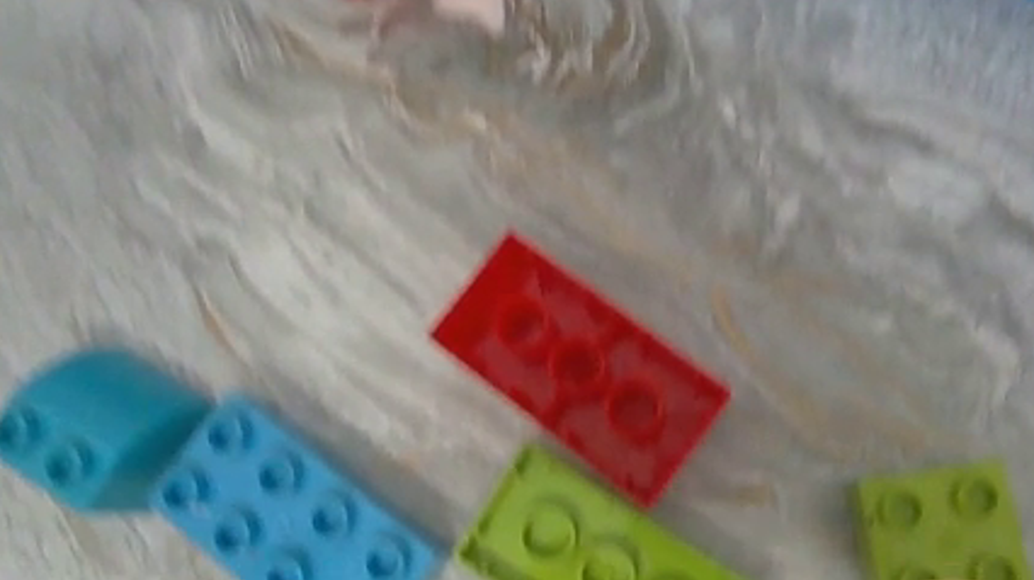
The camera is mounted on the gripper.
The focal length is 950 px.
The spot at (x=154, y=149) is 0.0in above the table.
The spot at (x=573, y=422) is 0.7in above the table.
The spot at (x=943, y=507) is 0.8in above the table.
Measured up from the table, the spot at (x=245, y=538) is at 0.8in.
